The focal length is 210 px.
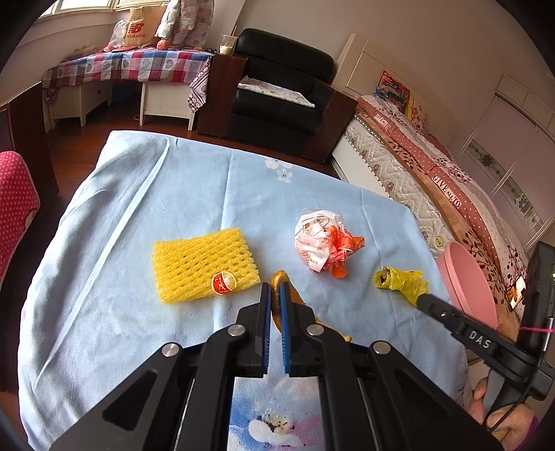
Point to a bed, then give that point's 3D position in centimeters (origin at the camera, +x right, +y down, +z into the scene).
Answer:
(451,187), at (71.1, -19.6, 63.8)

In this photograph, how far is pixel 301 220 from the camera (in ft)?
0.687

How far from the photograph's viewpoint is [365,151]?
3.567 feet

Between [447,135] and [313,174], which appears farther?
[447,135]

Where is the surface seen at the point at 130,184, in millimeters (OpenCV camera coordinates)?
(-157, -55, 187)

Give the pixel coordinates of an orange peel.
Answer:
(277, 305)

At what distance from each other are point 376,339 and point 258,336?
16.3 cm

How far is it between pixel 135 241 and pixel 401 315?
0.957 feet

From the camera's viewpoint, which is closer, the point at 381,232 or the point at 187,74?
the point at 381,232

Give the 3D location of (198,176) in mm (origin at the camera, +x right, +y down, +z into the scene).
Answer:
(-90, -68, 231)

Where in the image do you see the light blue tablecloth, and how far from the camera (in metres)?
(207, 194), 0.221 metres

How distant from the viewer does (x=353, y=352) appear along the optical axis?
72mm

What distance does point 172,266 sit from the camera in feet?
0.476

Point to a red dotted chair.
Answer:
[13,205]

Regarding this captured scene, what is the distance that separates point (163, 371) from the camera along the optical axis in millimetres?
50

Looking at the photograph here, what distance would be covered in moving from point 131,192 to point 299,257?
18.8 centimetres

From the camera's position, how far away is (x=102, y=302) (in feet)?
0.378

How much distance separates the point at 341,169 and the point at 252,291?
1.324m

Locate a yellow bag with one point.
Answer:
(402,283)

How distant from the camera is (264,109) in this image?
42.28 inches

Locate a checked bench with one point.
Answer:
[128,66]

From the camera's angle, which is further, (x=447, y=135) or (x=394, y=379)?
(x=447, y=135)

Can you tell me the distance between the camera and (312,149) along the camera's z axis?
4.440 feet
